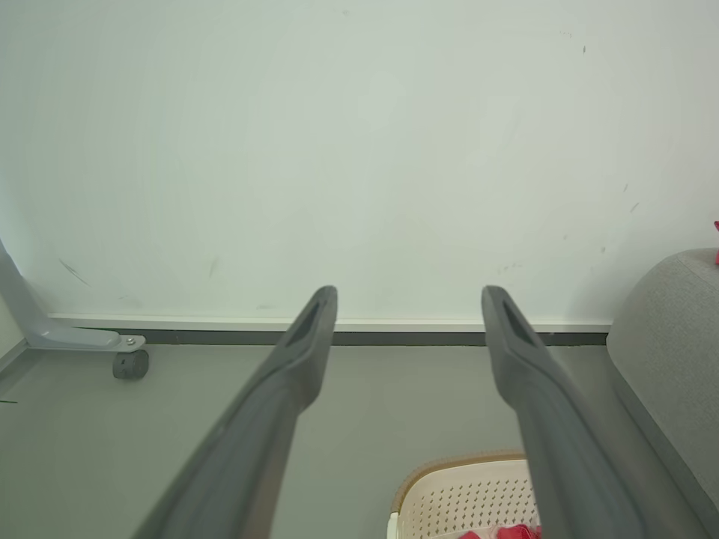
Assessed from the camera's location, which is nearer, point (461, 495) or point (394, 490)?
point (461, 495)

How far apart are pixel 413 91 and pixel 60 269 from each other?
69.1cm

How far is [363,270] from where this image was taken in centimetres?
68.8

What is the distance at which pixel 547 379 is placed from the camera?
73 millimetres

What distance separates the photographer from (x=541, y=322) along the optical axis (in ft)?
2.393

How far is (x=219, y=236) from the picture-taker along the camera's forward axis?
0.664 m

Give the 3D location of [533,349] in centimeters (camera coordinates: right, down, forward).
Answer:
(4.2, 1.9, 8.0)

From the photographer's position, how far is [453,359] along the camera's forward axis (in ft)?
2.426

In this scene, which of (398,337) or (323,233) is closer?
(323,233)

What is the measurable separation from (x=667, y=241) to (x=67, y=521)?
108.4 centimetres

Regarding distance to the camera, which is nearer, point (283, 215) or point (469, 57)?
point (469, 57)

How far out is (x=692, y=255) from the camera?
1.617ft

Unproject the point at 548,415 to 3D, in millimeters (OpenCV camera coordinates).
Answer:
(38, 29, 67)

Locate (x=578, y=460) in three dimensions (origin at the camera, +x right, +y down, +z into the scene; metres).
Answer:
(0.038, 0.034, 0.057)

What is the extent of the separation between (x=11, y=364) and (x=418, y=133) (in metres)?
0.822

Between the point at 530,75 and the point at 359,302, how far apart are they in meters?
0.485

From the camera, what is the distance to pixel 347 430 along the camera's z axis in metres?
0.611

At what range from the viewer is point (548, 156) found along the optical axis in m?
0.572

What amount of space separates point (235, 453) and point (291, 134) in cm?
57.2

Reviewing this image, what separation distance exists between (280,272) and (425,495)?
1.468 ft

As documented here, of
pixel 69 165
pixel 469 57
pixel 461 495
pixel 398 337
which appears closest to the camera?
pixel 461 495

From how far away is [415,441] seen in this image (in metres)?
0.587

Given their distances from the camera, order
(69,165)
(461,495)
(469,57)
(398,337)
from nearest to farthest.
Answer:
(461,495), (469,57), (69,165), (398,337)
